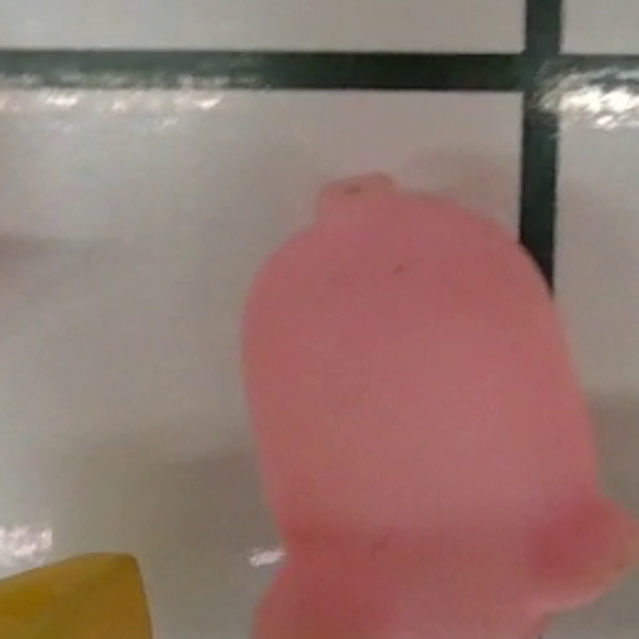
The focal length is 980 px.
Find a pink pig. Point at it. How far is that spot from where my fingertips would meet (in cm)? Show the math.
Where the fingertips would meet: pixel (438, 601), depth ≈ 9.3 cm
Pink pig: pixel (447, 516), depth ≈ 8.3 cm
Ahead = object depth - fingertip depth = 8.3 - 9.3 = -1.0 cm
Right of the fingertips ≈ 0.1 cm
Down from the fingertips ≈ -1.1 cm
Distance = √(ahead² + right² + down²) = √((-1.0)² + 0.1² + (-1.1)²) = 1.5 cm
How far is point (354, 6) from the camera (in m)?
0.098
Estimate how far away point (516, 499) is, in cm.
8.4
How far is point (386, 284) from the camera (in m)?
0.085
